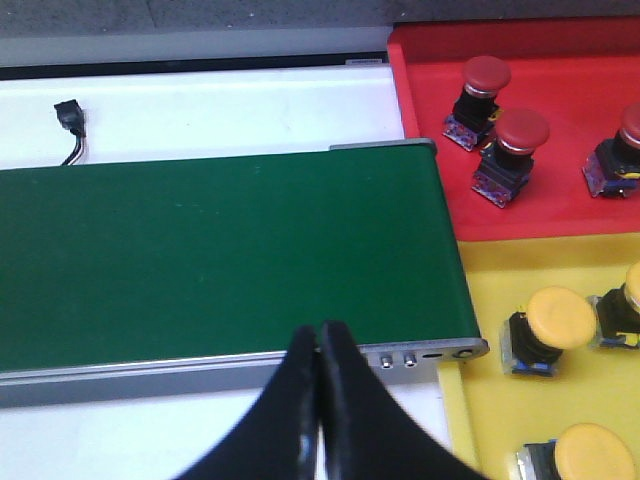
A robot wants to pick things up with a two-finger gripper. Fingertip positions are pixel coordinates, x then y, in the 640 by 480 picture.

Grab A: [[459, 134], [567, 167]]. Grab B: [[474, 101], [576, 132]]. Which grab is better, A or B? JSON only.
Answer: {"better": "A", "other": "misses"}

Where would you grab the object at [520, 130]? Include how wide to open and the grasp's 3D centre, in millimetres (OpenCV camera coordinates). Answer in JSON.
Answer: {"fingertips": [[473, 139], [550, 166]], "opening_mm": 60, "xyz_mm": [150, -59, 382]}

